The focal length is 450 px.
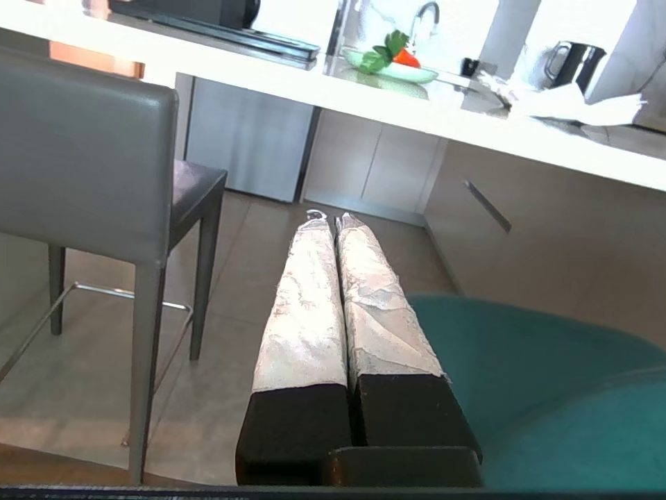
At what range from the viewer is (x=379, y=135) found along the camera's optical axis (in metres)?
2.38

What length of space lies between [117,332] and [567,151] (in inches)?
46.61

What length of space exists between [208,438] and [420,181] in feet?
6.09

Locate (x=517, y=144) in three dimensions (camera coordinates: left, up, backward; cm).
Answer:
(-25.2, 14.4, -63.7)

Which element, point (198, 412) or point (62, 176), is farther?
point (198, 412)

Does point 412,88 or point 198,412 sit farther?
point 198,412

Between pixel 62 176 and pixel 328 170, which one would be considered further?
pixel 328 170

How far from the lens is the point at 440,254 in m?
2.21

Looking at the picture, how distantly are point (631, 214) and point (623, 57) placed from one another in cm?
143.8

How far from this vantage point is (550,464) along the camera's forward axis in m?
0.30

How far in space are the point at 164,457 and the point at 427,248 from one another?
1738 millimetres

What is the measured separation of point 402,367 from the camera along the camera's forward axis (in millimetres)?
85

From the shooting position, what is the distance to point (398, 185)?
2518 mm

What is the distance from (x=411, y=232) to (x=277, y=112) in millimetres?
974

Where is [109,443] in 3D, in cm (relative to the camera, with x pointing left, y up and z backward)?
(49.7, -43.2, -94.8)

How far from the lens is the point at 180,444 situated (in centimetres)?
99.8

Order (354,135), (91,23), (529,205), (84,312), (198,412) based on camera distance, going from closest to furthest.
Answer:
(91,23) → (198,412) → (84,312) → (529,205) → (354,135)

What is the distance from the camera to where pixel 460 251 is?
6.490ft

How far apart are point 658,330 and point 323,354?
106.3cm

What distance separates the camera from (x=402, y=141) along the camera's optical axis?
2400 mm

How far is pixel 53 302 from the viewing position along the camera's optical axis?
3.647 feet

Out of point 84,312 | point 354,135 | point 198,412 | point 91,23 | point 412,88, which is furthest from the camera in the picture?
point 354,135

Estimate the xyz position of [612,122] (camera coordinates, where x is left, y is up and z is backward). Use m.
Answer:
(-0.491, 0.225, -0.833)
